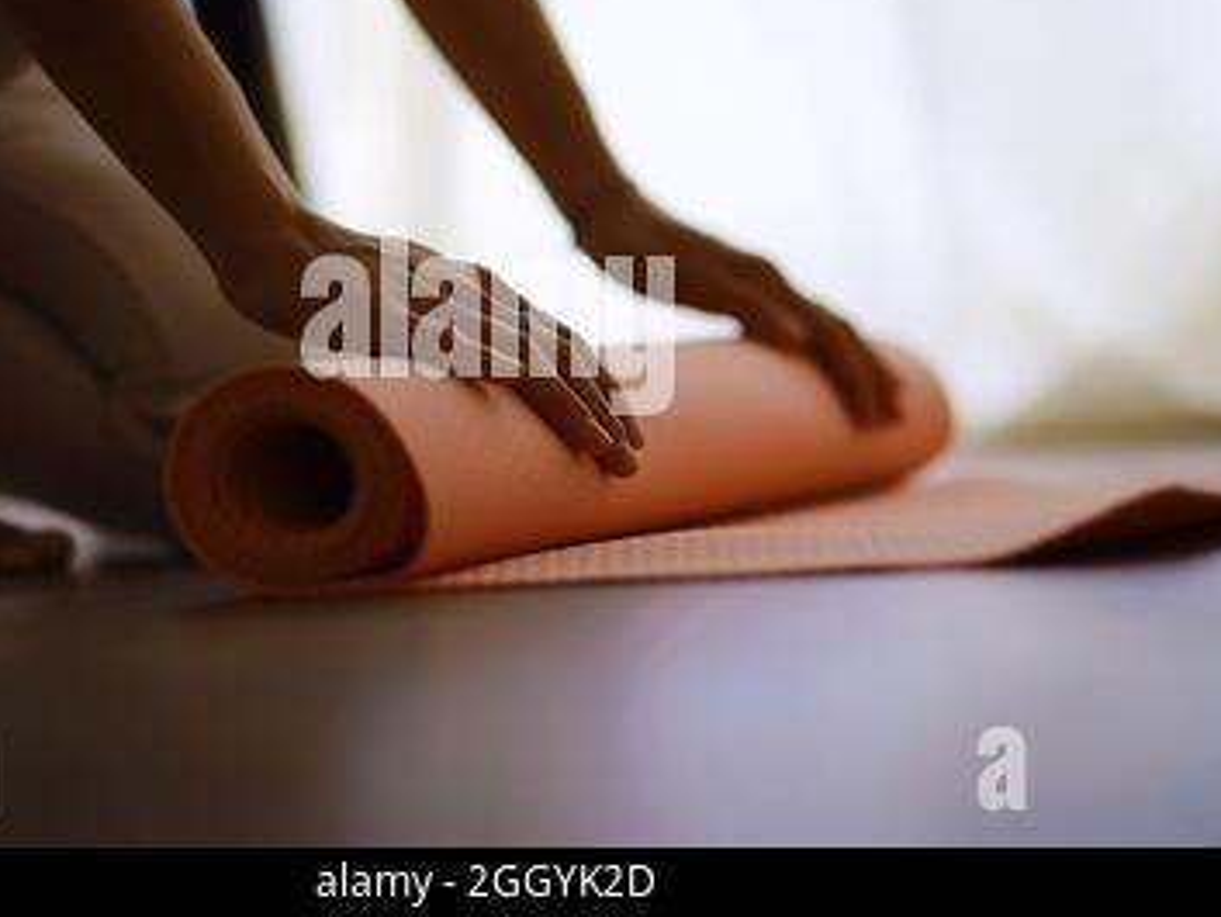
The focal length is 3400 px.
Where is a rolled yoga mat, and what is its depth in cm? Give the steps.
Position in the image: (506, 468)
Opposite edges: (167, 496), (949, 427)
Size in pixels = √((949 - 167)² + (496 - 427)²) = 785 px
Real size ≈ 35.0 cm
Distance = focal length × real size / size in pixels = 3400 × 35.0 / 785 = 151.6 cm
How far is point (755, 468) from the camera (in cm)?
175.3
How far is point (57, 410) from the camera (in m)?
1.863
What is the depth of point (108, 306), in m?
1.855
